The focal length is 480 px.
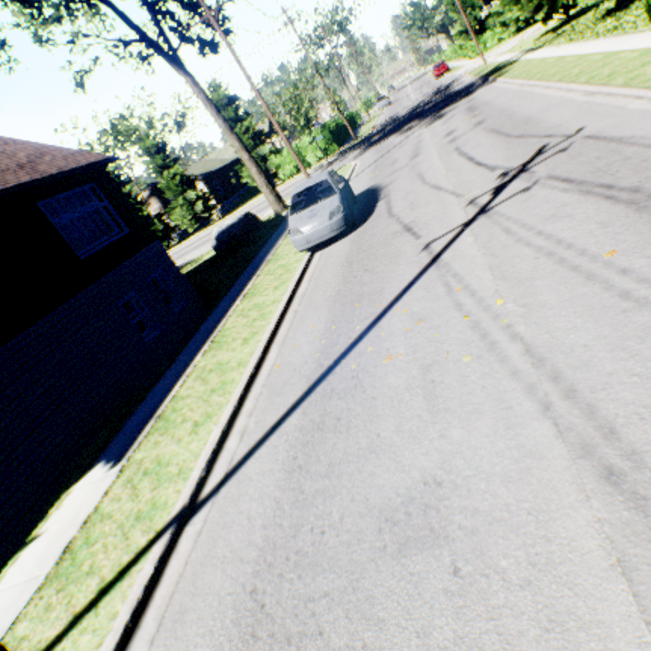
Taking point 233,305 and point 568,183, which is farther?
point 233,305

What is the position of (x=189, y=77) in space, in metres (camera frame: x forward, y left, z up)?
(23.43, 6.88, 12.65)

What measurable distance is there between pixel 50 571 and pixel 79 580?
0.90 m

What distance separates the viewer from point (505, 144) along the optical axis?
12.6 metres

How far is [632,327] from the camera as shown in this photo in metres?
4.50

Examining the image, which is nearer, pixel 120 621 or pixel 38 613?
pixel 120 621

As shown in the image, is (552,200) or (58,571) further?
(552,200)

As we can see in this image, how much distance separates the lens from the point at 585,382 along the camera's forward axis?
4.30 meters

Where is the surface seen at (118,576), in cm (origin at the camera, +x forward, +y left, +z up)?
(583, 227, -271)

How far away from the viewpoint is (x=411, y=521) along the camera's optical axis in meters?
4.21

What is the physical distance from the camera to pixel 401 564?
395 cm

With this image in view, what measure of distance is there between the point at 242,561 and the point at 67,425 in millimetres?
9658

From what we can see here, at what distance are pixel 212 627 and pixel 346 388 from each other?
295 cm

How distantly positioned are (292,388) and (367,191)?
40.1 feet

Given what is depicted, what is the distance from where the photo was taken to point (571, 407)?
4182 millimetres

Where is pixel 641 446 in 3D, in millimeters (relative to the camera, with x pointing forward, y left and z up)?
(3542, -2290, -852)

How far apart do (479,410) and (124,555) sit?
4447mm

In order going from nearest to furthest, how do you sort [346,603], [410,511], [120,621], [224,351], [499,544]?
[499,544] → [346,603] → [410,511] → [120,621] → [224,351]

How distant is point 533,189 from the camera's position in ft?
28.5

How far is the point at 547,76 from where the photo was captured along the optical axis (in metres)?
17.2

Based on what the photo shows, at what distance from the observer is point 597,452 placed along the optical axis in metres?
3.71

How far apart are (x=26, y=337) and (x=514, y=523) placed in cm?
1276

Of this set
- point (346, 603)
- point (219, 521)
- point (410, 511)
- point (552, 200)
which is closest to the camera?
point (346, 603)
